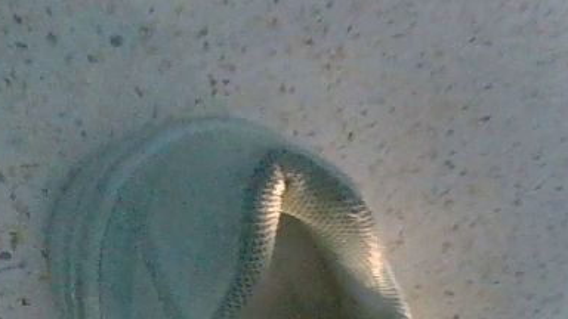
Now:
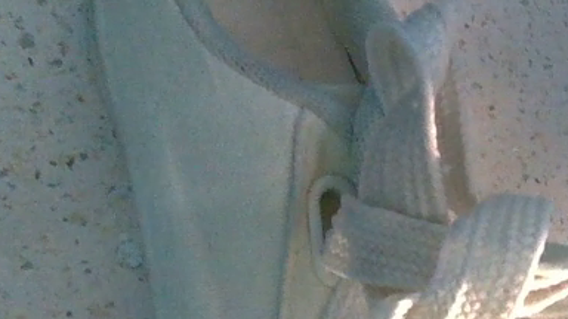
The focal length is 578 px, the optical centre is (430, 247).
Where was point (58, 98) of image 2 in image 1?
[0, 299]
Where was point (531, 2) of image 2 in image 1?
[523, 203]
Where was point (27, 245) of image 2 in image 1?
out of view
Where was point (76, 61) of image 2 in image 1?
[29, 254]
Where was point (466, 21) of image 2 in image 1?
[457, 222]
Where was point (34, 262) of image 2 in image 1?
out of view
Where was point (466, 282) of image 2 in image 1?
out of view
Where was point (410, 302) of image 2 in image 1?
out of view
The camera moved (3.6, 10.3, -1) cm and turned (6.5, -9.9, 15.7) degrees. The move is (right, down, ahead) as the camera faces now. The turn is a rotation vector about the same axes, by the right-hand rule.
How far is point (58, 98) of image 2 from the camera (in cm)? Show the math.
Same point in image 1: (0, 299)
Lens distortion: too large to triangulate
Estimated depth ≈ 17.2 cm
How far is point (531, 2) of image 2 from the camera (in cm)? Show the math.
Same point in image 1: (523, 203)
Lens distortion: small
With the camera's turn undone = (523, 203) rotated by (-6.5, 9.9, -15.7) degrees = (620, 229)
Parallax in y = 229 - 2 = 227 px
Pixels from centre = 229 - 247 = -18 px
Depth = (focal length · move down - pixels from centre · move ahead) / parallax = (578 · 10.3 - (-18) · (-1)) / 227 = (5953.4 - 18) / 227 = 5935.4 / 227 = 26.1 cm
